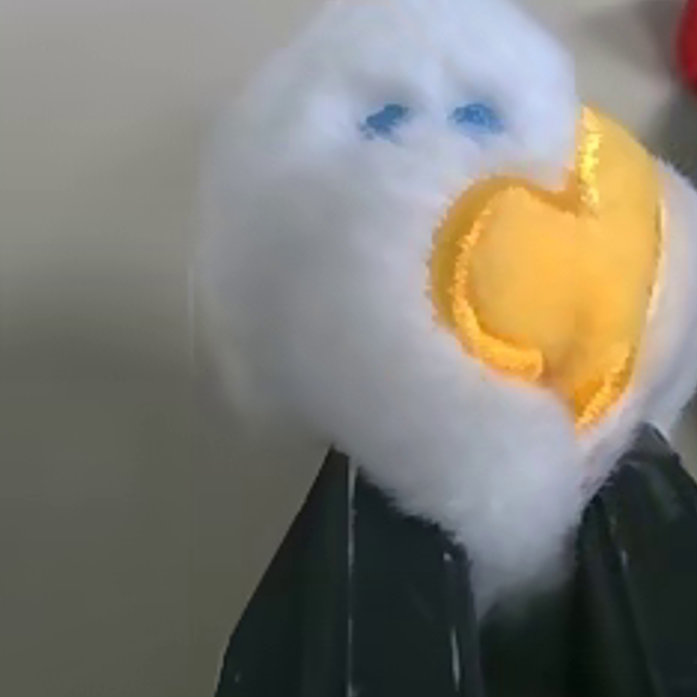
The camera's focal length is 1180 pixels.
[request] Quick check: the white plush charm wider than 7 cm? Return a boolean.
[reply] False
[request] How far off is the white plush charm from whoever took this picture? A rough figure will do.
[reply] About 7 cm
